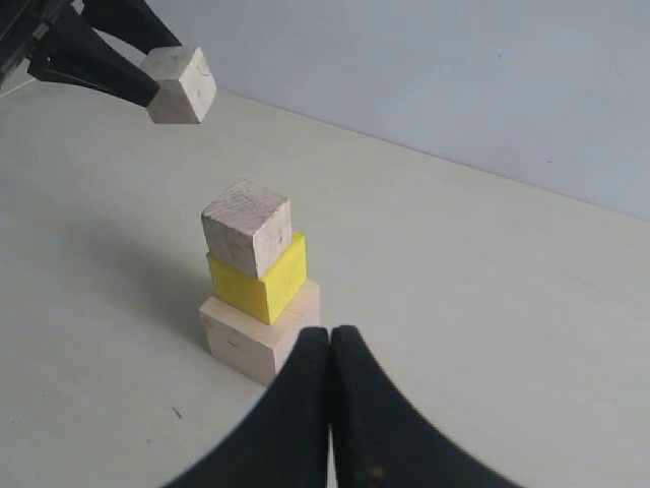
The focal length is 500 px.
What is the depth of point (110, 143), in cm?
78.5
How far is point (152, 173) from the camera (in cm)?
73.3
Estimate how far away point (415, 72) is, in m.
0.676
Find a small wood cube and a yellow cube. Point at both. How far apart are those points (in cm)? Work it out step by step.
Small wood cube: at (247, 223), depth ≈ 37.0 cm
Yellow cube: at (262, 297), depth ≈ 41.1 cm
Difference across the image ≈ 6.1 cm
Depth difference = 41.1 - 37.0 = 4.1 cm
Straight-line distance = sqrt(difference across the image^2 + depth difference^2) = sqrt(6.1^2 + 4.1^2) = 7.3 cm
